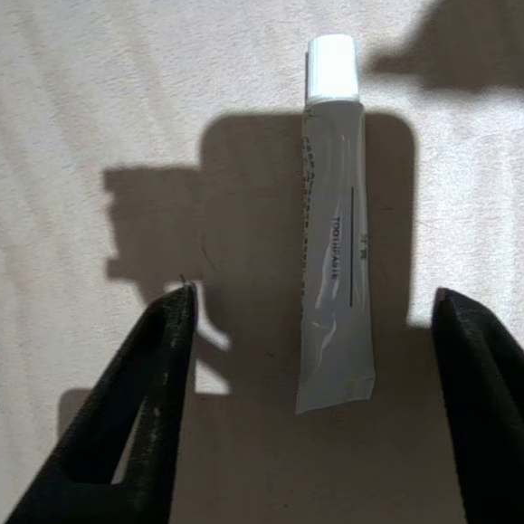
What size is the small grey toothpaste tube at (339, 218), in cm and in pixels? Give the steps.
Physical size ≈ 7.5 cm
Endpoints: (334, 405), (344, 36)
Apparent size = sqrt((344 - 334)^2 + (405 - 36)^2) = 369 px
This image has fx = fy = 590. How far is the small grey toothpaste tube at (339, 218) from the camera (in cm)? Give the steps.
Distance from the camera = focal length * physical size / apparent size = 590 * 7.5 / 369 = 12.0 cm
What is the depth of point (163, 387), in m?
0.100
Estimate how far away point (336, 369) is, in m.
0.127
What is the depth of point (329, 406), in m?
0.132
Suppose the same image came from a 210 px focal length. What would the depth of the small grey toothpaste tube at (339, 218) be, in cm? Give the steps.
Distance from the camera = focal length * physical size / apparent size = 210 * 7.5 / 369 = 4.3 cm
